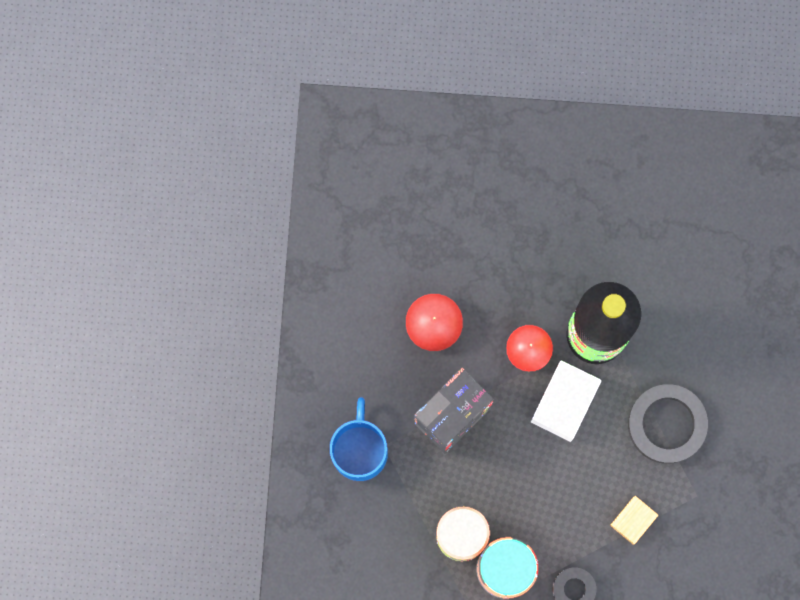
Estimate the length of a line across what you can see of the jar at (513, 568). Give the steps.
Real size ≈ 8.4 cm
Opposite edges: (477, 568), (537, 568)
Size in pixels = 537 - 477 = 60 px
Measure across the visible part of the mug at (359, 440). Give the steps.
Real size ≈ 8.1 cm
Opposite edges: (331, 456), (379, 430)
Size in pixels = √((379 - 331)² + (456 - 430)²) = 55 px
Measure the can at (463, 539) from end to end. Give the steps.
Real size ≈ 7.4 cm
Opposite edges: (463, 507), (463, 560)
Size in pixels = 560 - 507 = 53 px
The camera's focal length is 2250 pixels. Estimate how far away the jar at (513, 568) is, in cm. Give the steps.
Distance = focal length × real size / size in pixels = 2250 × 8.4 / 60 = 315.0 cm
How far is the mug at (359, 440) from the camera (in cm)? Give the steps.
Distance = focal length × real size / size in pixels = 2250 × 8.1 / 55 = 331.4 cm
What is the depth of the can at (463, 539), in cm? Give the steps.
Distance = focal length × real size / size in pixels = 2250 × 7.4 / 53 = 314.2 cm
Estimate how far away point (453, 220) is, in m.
3.34
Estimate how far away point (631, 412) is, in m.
3.27
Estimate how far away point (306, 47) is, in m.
4.00
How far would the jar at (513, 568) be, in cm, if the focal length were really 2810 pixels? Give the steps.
Distance = focal length × real size / size in pixels = 2810 × 8.4 / 60 = 393.4 cm
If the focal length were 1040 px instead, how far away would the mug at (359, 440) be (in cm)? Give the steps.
Distance = focal length × real size / size in pixels = 1040 × 8.1 / 55 = 153.2 cm
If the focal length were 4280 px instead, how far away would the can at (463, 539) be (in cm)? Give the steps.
Distance = focal length × real size / size in pixels = 4280 × 7.4 / 53 = 597.6 cm
